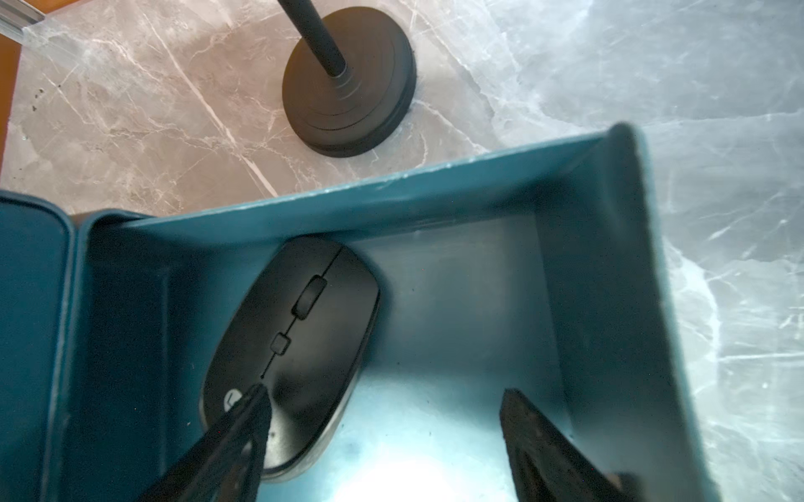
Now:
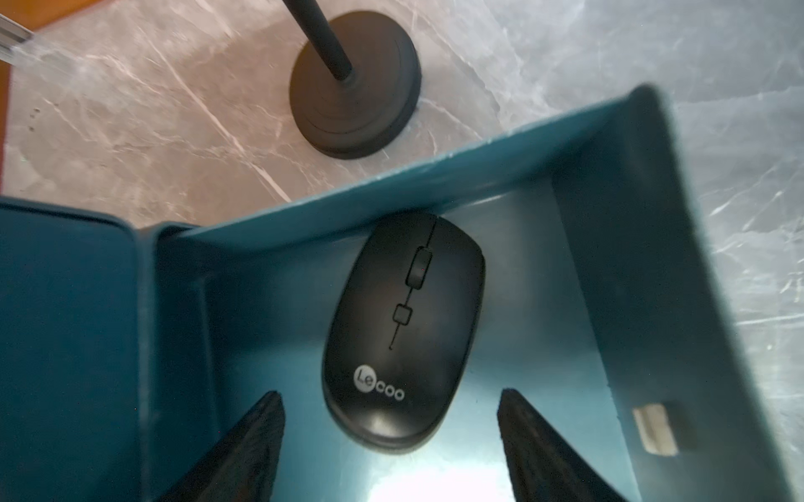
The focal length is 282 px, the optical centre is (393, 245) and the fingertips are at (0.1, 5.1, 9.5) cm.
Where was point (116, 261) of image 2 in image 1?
[45, 249]
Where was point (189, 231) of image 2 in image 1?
[135, 221]
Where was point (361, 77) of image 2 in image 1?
[354, 74]
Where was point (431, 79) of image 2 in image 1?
[426, 80]
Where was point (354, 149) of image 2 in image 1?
[343, 148]
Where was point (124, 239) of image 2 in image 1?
[57, 227]
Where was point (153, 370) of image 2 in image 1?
[66, 367]
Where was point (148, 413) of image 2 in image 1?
[55, 414]
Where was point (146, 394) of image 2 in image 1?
[57, 395]
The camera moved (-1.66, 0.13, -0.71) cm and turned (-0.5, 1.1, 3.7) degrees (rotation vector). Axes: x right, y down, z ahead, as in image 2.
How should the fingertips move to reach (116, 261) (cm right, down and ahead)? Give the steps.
Same point in image 1: (45, 249)
Lens distortion: small
Corrected for the turn = (45, 249) rotated by (0.5, -1.1, -3.7) degrees = (32, 270)
Parallax in x = 32 − 116 = -84 px
Pixels from centre = 32 − 393 = -361 px
Depth = (focal length × move right − pixels from centre × move ahead) / parallax = (282 × (-1.66) − (-361) × (-0.71)) / (-84) = (-468.12 − 256.31) / (-84) = -724.43 / (-84) = 8.6 cm
Right of the camera = (x − centre x) × depth / focal length = (116 − 393) × 8.6 / 282 = -8.4 cm
Down from the camera = (y − centre y) × depth / focal length = (261 − 245) × 8.6 / 282 = 0.5 cm
Offset = (right, down, depth) − fingertips = (-8.4, 0.5, 8.6) − (0.1, 5.1, 9.5) = (-8.5, -4.6, -0.9) cm
Would the fingertips close on that exact spot? no
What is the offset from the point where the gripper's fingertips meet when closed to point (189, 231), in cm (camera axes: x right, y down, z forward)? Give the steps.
Same point in image 1: (135, 221)
Lens distortion: small
Corrected for the turn = (135, 221) rotated by (0.5, -1.1, -3.7) degrees = (124, 235)
Parallax in x = 124 − 189 = -65 px
Pixels from centre = 124 − 393 = -269 px
Depth = (focal length × move right − pixels from centre × move ahead) / parallax = (282 × (-1.66) − (-269) × (-0.71)) / (-65) = (-468.12 − 190.99) / (-65) = -659.11 / (-65) = 10.1 cm
Right of the camera = (x − centre x) × depth / focal length = (189 − 393) × 10.1 / 282 = -7.3 cm
Down from the camera = (y − centre y) × depth / focal length = (231 − 245) × 10.1 / 282 = -0.5 cm
Offset = (right, down, depth) − fingertips = (-7.3, -0.5, 10.1) − (0.1, 5.1, 9.5) = (-7.4, -5.6, 0.6) cm
Would the fingertips close on that exact spot? no
